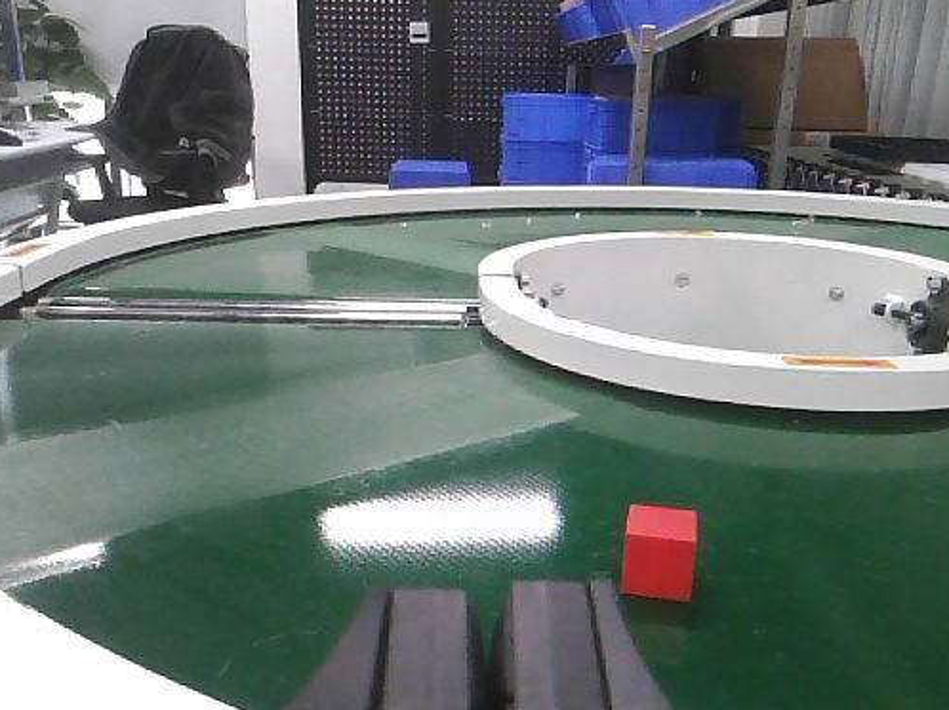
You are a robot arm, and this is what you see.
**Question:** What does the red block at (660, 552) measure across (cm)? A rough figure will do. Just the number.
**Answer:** 4

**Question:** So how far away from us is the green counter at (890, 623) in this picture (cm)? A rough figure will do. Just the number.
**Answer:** 46

